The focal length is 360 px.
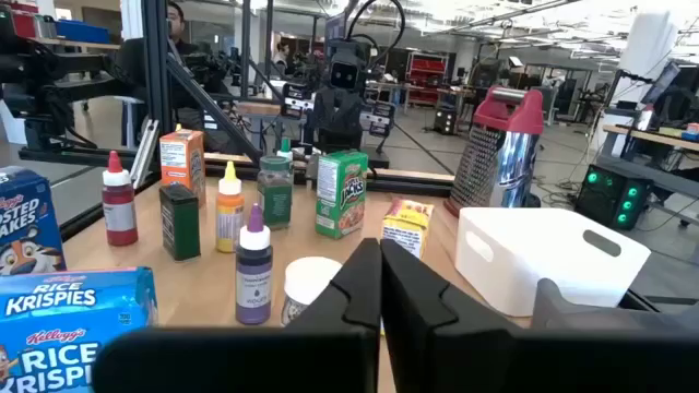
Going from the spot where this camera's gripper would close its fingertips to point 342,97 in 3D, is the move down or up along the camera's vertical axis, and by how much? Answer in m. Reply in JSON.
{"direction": "up", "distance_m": 0.170}

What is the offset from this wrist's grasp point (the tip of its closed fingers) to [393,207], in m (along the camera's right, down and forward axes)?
(0.034, -0.006, 0.233)

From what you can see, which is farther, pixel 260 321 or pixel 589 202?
pixel 589 202

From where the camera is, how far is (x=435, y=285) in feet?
0.241

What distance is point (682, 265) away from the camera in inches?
99.32

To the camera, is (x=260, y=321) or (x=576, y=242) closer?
(x=260, y=321)

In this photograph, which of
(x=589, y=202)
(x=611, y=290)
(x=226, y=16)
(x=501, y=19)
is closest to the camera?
(x=611, y=290)

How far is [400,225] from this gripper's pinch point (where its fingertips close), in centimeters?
20.8

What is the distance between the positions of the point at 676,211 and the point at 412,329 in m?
4.541

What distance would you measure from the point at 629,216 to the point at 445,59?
2.822 meters

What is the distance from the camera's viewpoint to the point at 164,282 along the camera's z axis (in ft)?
1.289

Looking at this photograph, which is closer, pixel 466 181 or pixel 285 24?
pixel 466 181

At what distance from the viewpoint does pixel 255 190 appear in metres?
0.690

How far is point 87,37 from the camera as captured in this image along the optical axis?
3.572 metres

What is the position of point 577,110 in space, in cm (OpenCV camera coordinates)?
(301.5, -110.9, 462.7)

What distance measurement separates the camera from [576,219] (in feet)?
1.724

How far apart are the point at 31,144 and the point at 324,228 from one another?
642 mm

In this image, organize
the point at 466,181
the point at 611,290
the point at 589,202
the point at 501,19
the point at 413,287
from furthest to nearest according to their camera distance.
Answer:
the point at 501,19, the point at 589,202, the point at 466,181, the point at 611,290, the point at 413,287

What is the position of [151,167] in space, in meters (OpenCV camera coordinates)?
(-0.386, -0.055, 0.697)

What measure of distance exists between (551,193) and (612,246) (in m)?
3.581

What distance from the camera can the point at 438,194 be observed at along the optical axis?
0.780 metres

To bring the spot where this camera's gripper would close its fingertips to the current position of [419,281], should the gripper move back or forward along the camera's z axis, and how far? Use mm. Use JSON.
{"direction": "back", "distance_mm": 33}

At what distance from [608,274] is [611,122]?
12.827 feet

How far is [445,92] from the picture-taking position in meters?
4.657

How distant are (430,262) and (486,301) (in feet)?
0.306

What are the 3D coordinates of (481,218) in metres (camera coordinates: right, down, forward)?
(0.197, 0.035, 0.523)

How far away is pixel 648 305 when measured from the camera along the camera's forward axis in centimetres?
43.7
